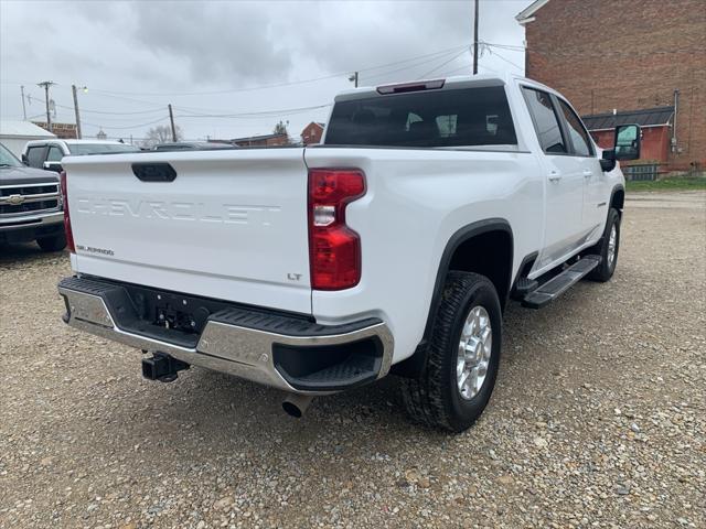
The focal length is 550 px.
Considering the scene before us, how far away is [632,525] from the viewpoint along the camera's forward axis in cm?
233

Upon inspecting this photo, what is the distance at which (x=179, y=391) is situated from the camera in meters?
3.70

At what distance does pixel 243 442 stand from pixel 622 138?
4.60 meters

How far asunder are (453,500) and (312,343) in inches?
42.6

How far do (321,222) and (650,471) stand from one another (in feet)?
6.73

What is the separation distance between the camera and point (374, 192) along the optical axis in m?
2.15

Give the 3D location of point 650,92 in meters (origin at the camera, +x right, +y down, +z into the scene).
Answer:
(15.87, -9.21, 29.30)

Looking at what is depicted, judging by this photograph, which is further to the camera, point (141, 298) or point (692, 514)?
point (141, 298)

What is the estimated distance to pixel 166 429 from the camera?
3.21m

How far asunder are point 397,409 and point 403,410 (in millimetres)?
52

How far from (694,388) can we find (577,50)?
31758mm

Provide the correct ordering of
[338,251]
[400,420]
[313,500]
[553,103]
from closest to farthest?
1. [338,251]
2. [313,500]
3. [400,420]
4. [553,103]

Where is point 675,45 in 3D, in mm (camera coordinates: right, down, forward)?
(16524, -11214, 28109)

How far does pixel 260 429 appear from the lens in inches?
124

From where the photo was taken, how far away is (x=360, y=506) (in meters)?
2.49

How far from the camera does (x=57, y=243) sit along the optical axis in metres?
8.98

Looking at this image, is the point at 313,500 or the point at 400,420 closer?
the point at 313,500

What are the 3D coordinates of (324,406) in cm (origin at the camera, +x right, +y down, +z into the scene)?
(-18, 88, 342)

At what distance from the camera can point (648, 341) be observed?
14.5 feet

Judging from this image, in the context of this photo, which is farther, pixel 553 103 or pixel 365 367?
pixel 553 103

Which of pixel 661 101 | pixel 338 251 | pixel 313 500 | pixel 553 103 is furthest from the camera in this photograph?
pixel 661 101

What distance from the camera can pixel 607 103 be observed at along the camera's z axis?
30.7 meters

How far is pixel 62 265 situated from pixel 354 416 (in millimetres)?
6489
